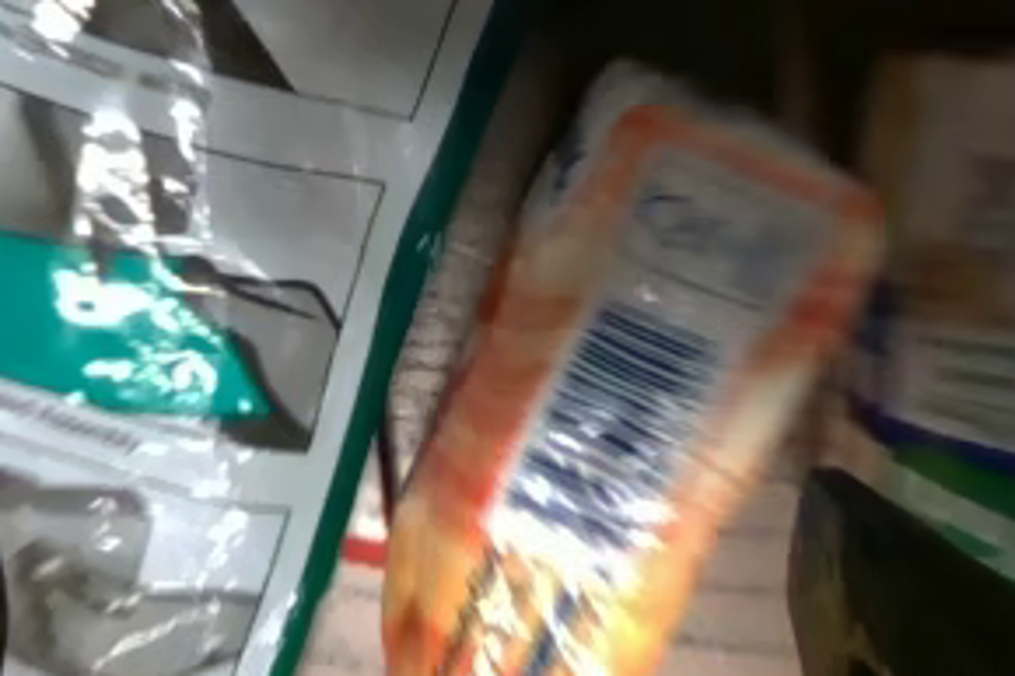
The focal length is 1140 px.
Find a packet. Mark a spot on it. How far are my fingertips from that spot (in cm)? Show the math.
Where the fingertips would meet: pixel (369, 588), depth ≈ 9.5 cm
Packet: pixel (698, 250), depth ≈ 11.2 cm
Ahead = object depth - fingertip depth = 11.2 - 9.5 = 1.7 cm
Right of the fingertips ≈ 3.2 cm
Down from the fingertips ≈ -2.7 cm
Straight-line distance = √(ahead² + right² + down²) = √(1.7² + 3.2² + (-2.7)²) = 4.5 cm
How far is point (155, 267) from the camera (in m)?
0.142
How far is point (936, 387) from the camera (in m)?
0.111
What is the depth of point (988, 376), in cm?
10.5
